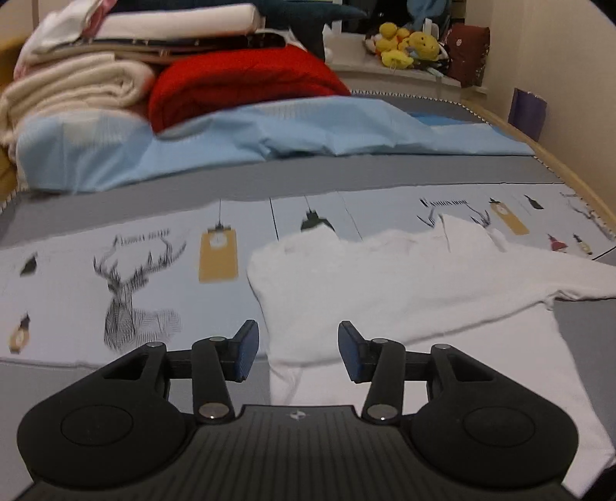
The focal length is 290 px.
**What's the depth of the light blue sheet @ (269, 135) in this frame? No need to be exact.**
0.64 m

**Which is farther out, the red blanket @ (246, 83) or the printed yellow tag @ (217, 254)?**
the red blanket

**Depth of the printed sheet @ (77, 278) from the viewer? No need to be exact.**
0.39 m

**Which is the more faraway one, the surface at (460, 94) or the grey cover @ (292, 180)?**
the surface at (460, 94)

